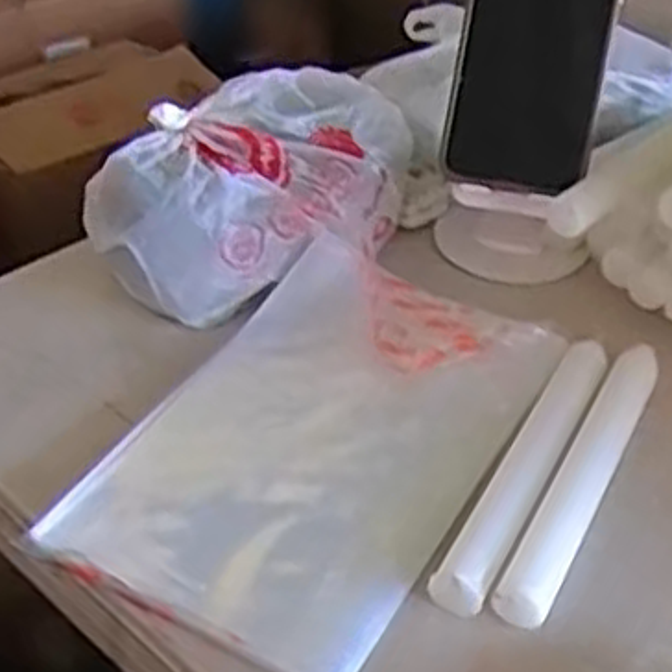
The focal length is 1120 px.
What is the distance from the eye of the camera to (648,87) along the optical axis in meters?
0.789

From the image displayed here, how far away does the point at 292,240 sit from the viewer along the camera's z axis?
638 millimetres

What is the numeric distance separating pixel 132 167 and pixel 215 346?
0.106 metres

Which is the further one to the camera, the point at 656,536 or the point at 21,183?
the point at 21,183

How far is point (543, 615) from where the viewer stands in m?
0.457

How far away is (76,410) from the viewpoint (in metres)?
0.571

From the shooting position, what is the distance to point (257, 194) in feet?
2.066

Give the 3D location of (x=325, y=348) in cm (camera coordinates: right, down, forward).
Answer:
(-0.5, 0.7, 59.7)

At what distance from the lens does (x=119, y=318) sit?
0.628 meters

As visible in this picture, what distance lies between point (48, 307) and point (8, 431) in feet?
0.297

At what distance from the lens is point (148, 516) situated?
49.6 cm

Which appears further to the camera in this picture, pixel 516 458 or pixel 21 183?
pixel 21 183

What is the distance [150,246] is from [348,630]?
25.7 centimetres

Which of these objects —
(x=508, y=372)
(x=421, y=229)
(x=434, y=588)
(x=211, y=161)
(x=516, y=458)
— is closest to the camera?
(x=434, y=588)

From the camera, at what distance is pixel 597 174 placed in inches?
24.73

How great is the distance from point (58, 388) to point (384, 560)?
20.5 cm

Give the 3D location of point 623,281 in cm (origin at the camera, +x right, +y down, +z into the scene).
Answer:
(16.2, -3.1, 63.2)

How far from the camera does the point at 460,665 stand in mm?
444

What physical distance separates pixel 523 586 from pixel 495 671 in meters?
0.040

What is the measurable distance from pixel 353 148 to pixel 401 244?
0.071 meters

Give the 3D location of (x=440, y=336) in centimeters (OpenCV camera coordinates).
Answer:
(5.6, 0.1, 60.1)

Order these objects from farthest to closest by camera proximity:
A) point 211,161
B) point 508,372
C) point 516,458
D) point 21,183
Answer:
point 21,183 > point 211,161 > point 508,372 > point 516,458

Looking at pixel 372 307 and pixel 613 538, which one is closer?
pixel 613 538
